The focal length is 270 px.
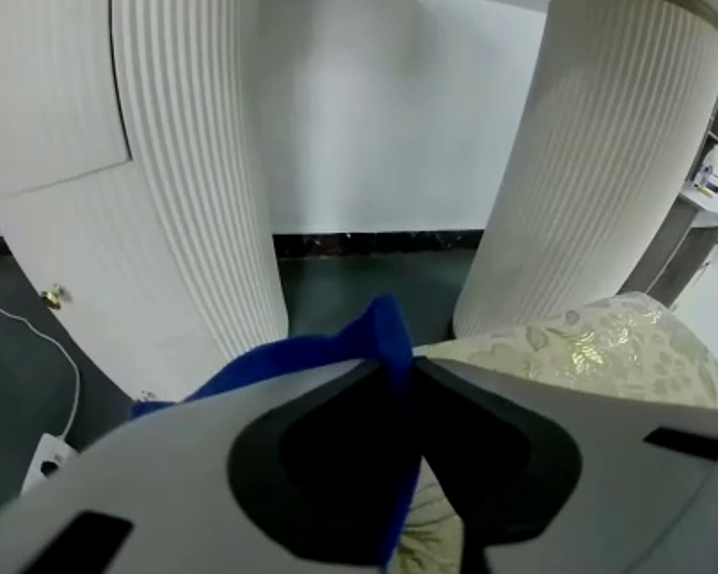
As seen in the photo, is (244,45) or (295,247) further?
(295,247)

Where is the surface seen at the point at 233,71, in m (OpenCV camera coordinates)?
(-0.144, -0.219, 0.218)

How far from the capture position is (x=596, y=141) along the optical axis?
213 millimetres

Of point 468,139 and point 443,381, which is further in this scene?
point 468,139

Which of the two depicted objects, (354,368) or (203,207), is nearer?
(354,368)

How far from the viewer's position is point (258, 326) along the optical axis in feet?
1.542

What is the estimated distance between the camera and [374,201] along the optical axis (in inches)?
28.91

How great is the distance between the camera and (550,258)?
0.345 meters

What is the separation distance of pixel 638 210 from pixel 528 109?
21.9cm

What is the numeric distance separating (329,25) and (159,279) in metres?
0.572

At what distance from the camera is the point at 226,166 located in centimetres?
27.4

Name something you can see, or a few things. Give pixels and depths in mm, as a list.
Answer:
- blue cloth (370, 352): 114 mm

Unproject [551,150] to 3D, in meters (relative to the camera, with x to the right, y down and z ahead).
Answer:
(0.255, -0.173, 0.267)

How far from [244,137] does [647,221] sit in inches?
22.22

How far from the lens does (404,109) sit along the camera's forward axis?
0.550 metres

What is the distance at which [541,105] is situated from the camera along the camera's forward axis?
0.257m

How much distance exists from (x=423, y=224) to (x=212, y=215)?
0.657m

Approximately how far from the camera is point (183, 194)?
0.788 feet
